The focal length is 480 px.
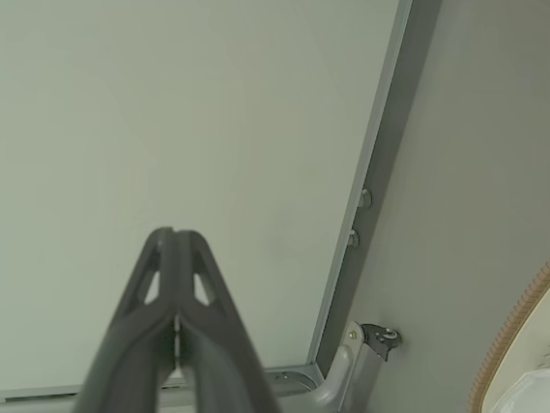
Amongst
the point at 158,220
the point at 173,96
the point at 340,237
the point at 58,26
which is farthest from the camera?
the point at 340,237

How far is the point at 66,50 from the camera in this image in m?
0.603

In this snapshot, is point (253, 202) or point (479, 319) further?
point (253, 202)

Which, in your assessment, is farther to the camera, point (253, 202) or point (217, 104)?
point (253, 202)

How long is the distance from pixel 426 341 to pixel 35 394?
733 mm

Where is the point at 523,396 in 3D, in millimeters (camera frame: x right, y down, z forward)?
(225, 176, 500)

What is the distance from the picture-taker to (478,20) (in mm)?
695

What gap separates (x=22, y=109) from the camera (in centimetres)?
62.0

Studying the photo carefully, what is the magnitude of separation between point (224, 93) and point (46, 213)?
0.340m

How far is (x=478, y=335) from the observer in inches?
28.23

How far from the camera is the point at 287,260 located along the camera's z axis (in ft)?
2.978

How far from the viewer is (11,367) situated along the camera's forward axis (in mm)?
839

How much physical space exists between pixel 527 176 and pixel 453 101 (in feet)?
0.530

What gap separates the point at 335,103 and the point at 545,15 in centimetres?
27.1

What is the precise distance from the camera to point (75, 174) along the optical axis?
27.35 inches

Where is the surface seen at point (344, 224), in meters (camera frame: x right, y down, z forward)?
(0.119, 0.034, 0.902)

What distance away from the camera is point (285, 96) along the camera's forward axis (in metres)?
0.739

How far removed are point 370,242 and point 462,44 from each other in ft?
1.263

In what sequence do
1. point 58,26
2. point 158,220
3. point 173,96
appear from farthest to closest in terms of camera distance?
point 158,220, point 173,96, point 58,26

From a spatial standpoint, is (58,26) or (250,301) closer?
(58,26)

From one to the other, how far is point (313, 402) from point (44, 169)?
2.137 feet

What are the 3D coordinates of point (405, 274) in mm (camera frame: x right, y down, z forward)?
(210, 114, 865)

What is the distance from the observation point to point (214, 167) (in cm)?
76.4
